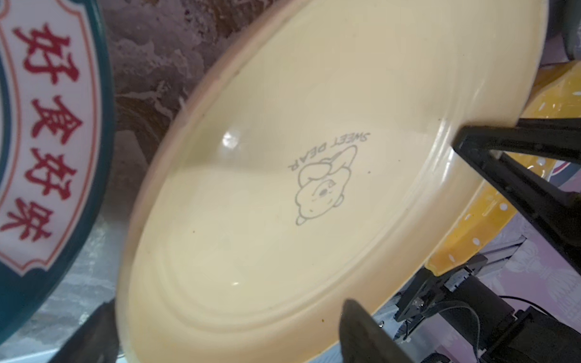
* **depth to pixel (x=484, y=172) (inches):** 7.6
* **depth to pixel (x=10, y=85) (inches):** 2.5
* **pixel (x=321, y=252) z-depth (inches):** 7.5
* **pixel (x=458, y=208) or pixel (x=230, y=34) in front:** pixel (x=230, y=34)
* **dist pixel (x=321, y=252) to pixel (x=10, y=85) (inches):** 6.3
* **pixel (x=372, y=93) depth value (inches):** 5.6
